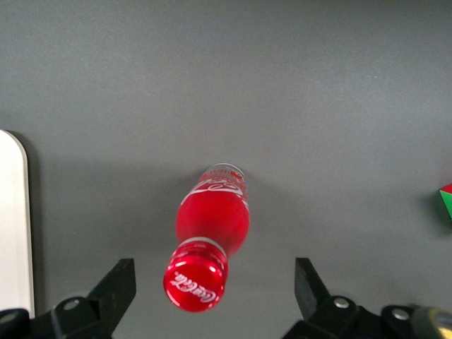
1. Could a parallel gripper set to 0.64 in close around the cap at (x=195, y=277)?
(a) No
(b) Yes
(a) No
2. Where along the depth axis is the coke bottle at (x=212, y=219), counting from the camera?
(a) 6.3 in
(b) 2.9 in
(a) 6.3 in
